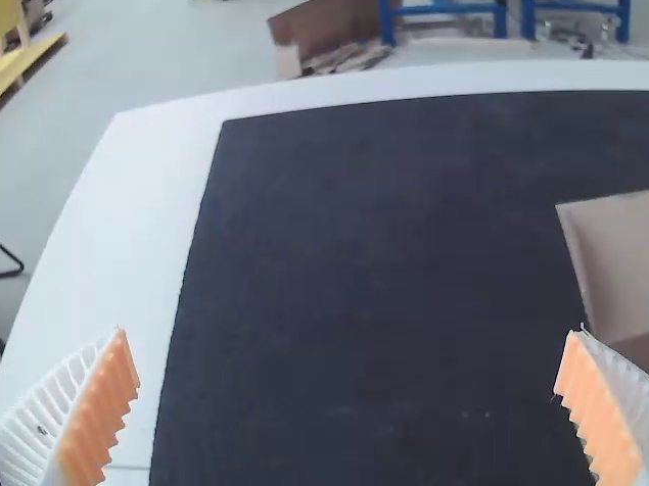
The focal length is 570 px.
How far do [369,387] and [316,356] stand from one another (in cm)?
6.4

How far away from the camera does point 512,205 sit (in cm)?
66.7

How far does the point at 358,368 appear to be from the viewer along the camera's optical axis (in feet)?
1.707

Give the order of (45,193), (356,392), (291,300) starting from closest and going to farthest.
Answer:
(356,392) < (291,300) < (45,193)

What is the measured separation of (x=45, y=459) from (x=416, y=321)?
0.494 metres

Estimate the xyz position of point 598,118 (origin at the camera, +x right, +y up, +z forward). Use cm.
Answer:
(44.4, 20.6, 80.6)

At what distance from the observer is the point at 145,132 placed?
38.22 inches

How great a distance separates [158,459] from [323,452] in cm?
15.5

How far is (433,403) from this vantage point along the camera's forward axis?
47.8cm

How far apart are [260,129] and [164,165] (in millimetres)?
167

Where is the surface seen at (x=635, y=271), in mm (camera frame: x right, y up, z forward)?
(252, -22, 397)

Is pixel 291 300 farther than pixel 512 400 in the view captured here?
Yes

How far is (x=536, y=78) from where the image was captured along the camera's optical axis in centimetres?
94.0

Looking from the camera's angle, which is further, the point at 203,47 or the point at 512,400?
the point at 203,47

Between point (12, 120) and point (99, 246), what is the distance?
129.24 inches

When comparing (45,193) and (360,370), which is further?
(45,193)

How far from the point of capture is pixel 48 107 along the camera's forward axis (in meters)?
3.267

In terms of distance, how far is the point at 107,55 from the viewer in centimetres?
380.1

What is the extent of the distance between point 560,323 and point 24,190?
2671mm

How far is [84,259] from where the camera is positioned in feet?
2.358

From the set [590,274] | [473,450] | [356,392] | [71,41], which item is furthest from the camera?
[71,41]

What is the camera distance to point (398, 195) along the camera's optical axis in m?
0.710

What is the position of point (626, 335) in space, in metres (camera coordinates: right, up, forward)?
(0.237, -0.072, 0.384)
